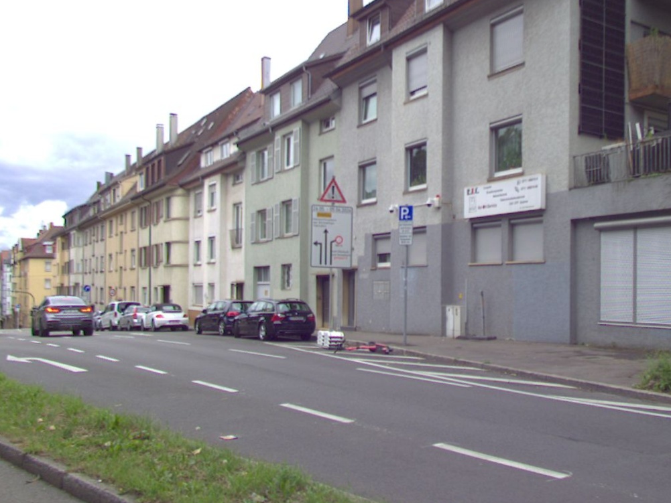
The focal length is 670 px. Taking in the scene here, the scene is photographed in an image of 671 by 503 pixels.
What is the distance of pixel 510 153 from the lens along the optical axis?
62.5ft

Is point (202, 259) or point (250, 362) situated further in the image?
point (202, 259)

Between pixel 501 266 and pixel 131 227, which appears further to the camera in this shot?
pixel 131 227

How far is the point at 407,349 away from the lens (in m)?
18.0

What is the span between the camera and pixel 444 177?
814 inches

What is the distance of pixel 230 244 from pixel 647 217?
26.7 m

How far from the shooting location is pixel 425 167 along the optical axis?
836 inches

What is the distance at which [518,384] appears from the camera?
11.4m

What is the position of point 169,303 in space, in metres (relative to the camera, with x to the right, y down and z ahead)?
(-10.80, 3.33, 45.18)

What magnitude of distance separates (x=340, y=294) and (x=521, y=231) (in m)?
10.2

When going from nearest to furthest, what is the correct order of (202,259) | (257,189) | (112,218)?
(257,189), (202,259), (112,218)

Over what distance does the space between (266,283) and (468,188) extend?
645 inches

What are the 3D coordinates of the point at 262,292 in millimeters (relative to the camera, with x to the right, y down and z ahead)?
(-3661, 2041, 34660)

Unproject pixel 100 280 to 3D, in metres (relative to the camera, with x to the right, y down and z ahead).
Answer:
(-22.30, 2.76, 66.37)

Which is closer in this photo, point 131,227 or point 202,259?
point 202,259

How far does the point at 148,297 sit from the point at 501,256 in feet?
119

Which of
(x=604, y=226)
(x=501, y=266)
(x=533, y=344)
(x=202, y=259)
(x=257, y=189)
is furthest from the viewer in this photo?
(x=202, y=259)

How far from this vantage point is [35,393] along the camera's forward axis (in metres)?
11.0

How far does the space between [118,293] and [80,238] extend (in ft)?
74.1

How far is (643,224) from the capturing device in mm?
14574

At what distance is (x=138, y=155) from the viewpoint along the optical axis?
70694 mm

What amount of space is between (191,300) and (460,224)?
90.1 feet

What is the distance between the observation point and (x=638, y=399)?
9.17 meters
